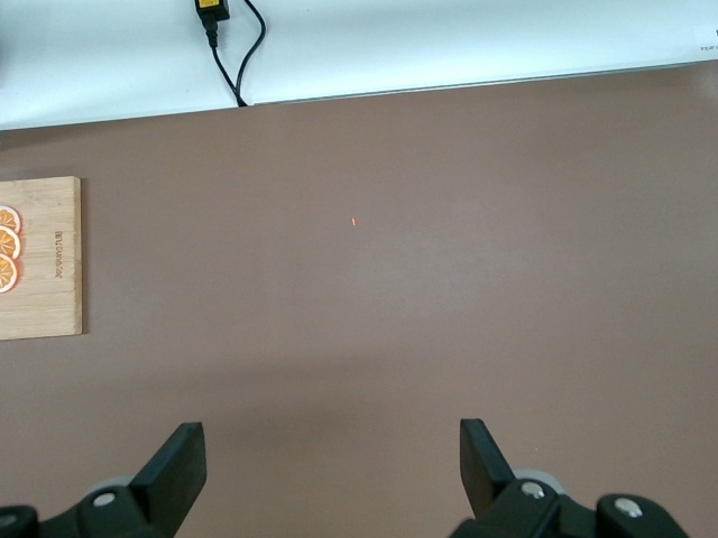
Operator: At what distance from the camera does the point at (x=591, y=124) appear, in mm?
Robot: That's 640 millimeters.
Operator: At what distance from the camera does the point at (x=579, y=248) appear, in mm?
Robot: That's 624 millimeters.
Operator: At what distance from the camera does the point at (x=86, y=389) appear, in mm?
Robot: That's 629 millimeters.
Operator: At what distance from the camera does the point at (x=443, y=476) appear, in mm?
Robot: That's 602 millimeters.
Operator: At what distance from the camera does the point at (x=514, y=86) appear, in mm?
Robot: That's 650 millimeters.
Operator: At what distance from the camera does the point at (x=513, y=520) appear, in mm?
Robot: That's 93 millimeters.
